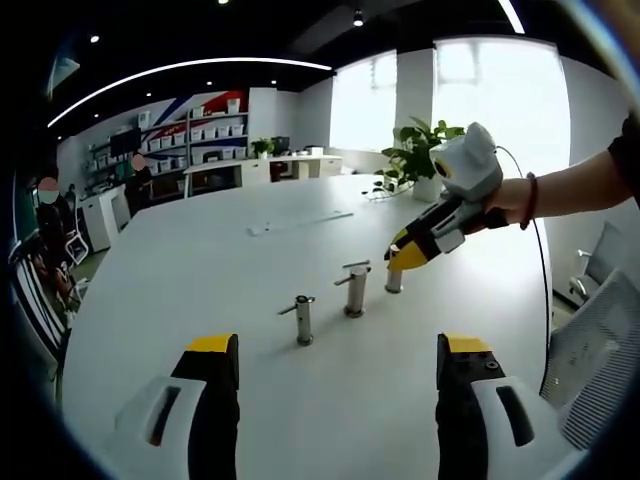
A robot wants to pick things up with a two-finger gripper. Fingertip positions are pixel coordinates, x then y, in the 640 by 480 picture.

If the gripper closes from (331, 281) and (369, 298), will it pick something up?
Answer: Yes

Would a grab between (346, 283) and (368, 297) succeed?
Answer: Yes

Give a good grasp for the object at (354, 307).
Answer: [[327, 300], [381, 281]]

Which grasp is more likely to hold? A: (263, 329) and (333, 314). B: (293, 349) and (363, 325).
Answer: A

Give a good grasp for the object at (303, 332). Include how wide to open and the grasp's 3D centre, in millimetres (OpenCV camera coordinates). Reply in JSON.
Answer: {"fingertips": [[282, 344], [317, 302]], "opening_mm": 69, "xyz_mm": [-32, 80, 204]}

